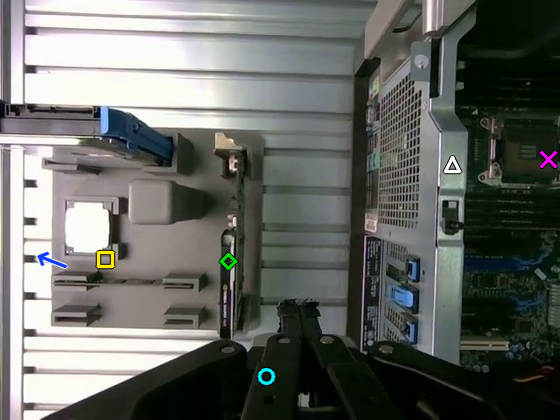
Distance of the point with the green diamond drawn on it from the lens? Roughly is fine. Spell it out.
Twenty-nine centimetres
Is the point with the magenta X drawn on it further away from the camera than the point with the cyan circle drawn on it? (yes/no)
Yes
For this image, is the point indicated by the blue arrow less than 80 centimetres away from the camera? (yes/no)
Yes
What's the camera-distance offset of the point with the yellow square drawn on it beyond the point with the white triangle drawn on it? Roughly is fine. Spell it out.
Fifteen centimetres
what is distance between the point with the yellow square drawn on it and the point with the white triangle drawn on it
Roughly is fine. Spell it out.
Thirty-two centimetres
